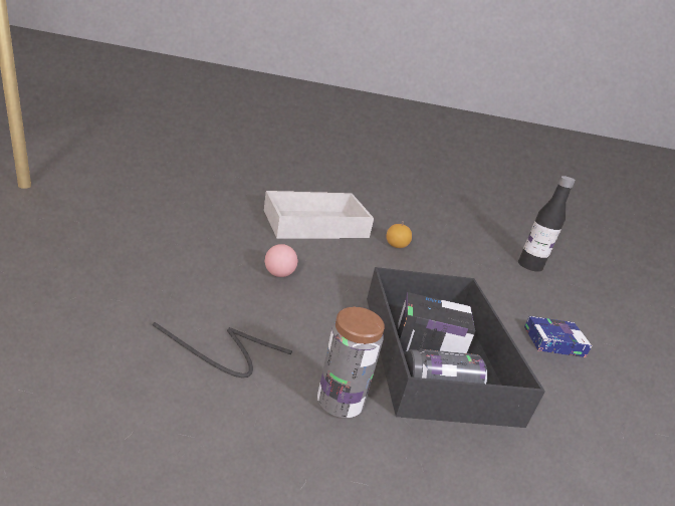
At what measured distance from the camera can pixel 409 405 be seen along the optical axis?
0.698 meters

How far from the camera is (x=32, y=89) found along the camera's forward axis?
1.867 m

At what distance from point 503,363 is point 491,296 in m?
0.275

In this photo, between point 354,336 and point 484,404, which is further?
point 484,404

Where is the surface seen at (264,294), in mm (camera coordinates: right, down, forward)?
(-140, 80, 915)

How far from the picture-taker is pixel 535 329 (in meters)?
0.939

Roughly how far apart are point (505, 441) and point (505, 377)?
12.0 cm

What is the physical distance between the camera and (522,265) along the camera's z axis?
1.224 metres

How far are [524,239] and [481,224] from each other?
0.400 ft

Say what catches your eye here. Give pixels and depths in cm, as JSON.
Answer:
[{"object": "box", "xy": [557, 336], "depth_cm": 92.2}, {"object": "bottle", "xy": [546, 228], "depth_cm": 116.3}, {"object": "jar", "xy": [351, 361], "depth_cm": 63.1}]

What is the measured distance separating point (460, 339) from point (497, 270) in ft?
1.382

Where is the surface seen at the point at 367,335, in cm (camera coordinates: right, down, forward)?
(3.7, 10.5, 61.6)

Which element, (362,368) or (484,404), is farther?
(484,404)

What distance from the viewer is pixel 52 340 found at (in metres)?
0.704

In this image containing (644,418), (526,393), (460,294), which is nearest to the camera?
(526,393)

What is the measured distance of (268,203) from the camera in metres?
1.197

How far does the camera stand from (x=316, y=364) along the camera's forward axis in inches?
30.39

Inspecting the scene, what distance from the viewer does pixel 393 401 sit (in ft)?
2.386
